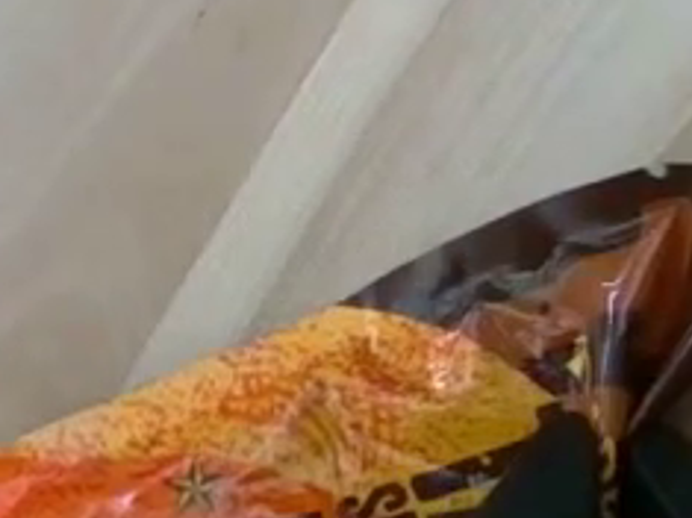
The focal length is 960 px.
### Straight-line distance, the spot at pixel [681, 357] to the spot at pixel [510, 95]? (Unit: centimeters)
approximately 3.3 cm

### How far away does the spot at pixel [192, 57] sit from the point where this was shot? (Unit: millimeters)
approximately 113 mm

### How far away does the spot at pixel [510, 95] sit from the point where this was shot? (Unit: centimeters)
approximately 10.0 cm

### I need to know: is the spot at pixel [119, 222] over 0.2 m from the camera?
no

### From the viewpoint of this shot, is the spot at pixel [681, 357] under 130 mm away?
yes

